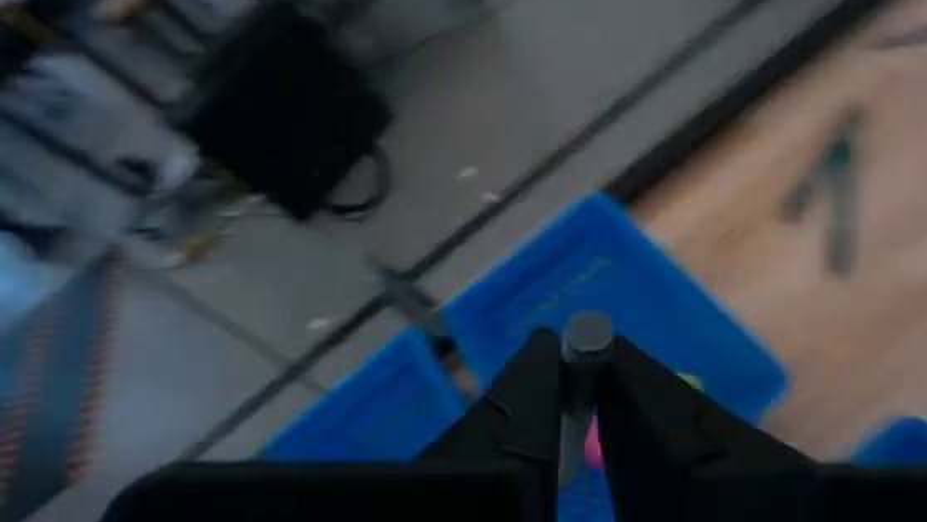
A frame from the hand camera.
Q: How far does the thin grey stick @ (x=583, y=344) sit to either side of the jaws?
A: 0.2 cm left
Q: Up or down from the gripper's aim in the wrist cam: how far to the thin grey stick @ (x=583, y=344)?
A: 1.3 cm up
